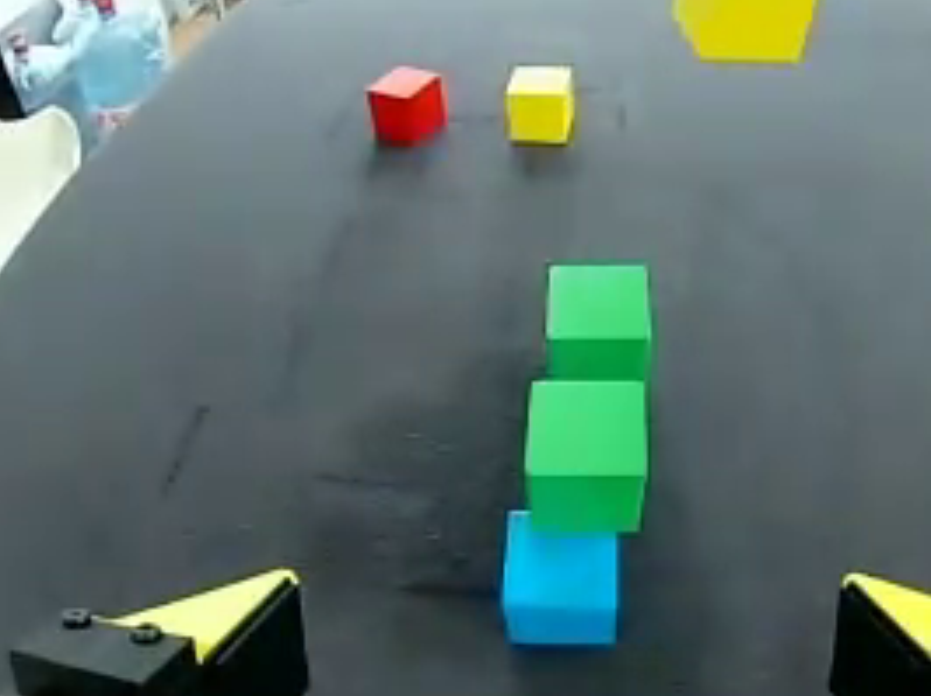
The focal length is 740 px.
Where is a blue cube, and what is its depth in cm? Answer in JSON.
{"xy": [558, 578], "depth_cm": 18.8}
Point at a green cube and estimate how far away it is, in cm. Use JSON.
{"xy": [589, 424], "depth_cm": 19.1}
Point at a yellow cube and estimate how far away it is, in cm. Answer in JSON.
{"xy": [544, 106], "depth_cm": 37.3}
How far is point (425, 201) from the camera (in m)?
0.355
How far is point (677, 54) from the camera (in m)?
0.464
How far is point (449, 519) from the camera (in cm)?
23.5
